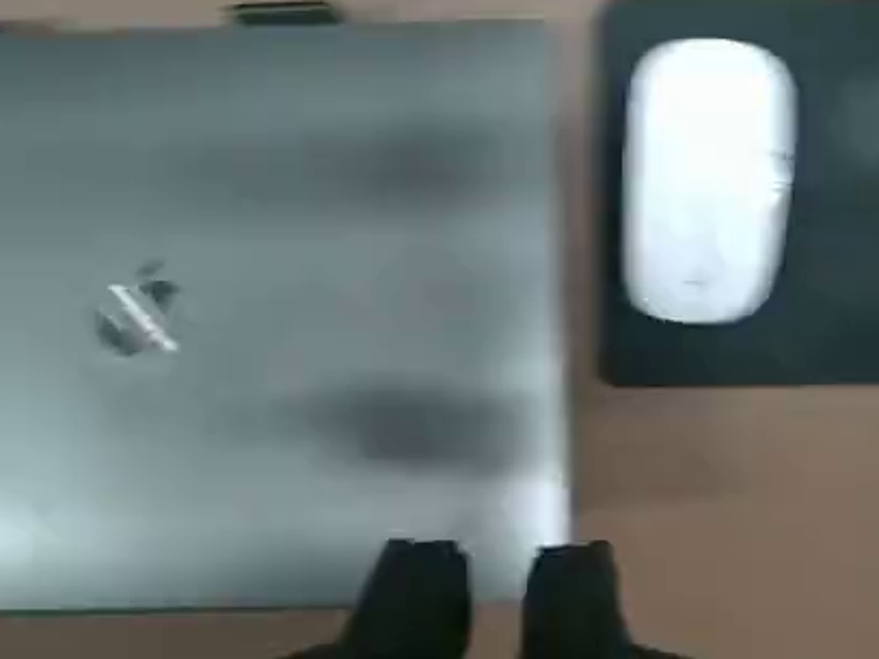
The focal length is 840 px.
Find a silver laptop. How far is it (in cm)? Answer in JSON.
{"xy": [210, 314], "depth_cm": 30.1}
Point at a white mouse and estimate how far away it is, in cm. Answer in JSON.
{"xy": [709, 111], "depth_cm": 31.6}
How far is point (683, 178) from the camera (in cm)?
32.1
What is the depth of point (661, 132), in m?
0.318
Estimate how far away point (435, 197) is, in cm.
30.3
